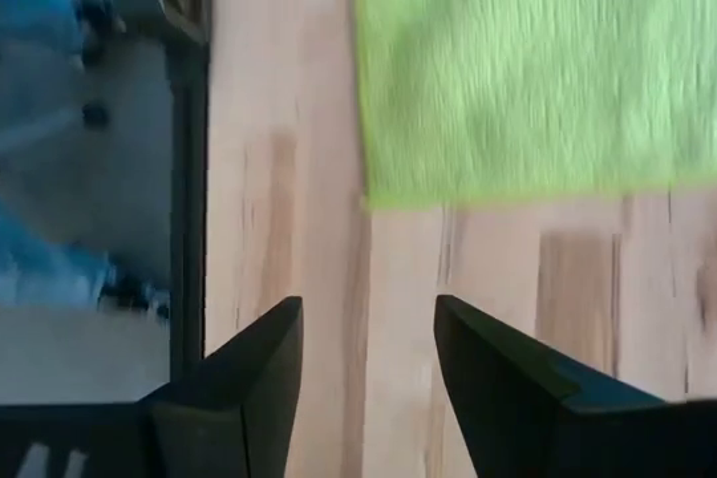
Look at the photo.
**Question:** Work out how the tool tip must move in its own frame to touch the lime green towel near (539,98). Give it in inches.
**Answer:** 3.7 inches right, 1.9 inches up, 5.3 inches forward

